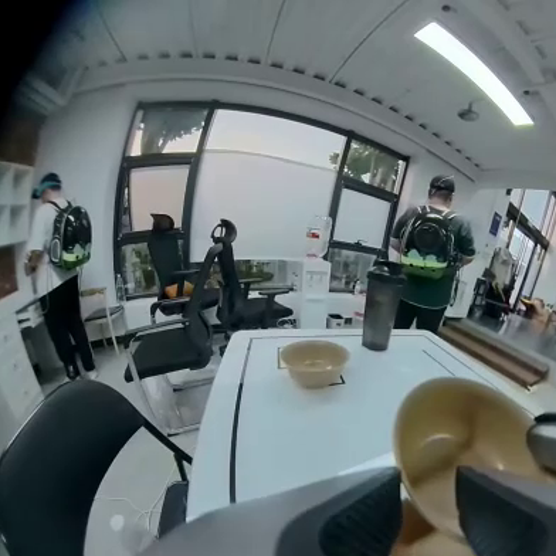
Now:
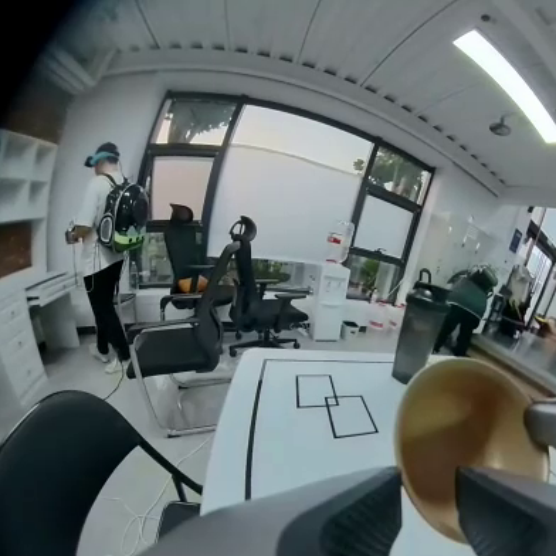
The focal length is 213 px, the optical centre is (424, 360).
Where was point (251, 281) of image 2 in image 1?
[235, 281]
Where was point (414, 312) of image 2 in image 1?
[375, 287]
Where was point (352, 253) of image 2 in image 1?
[333, 247]
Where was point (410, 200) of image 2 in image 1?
[387, 190]
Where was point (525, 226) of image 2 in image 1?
[504, 208]
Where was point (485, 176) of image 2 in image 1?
[460, 162]
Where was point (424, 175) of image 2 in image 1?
[400, 164]
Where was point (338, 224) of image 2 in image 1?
[316, 219]
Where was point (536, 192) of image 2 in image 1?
[512, 174]
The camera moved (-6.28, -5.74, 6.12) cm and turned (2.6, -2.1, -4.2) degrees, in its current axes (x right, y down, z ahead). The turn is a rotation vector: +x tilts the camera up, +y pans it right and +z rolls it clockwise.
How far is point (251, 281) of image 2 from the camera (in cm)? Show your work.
Same point in image 1: (235, 281)
Lens distortion: too large to triangulate
Depth ≈ 119.4 cm
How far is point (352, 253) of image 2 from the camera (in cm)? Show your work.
Same point in image 1: (333, 247)
Lens distortion: too large to triangulate
Depth ≈ 259.6 cm
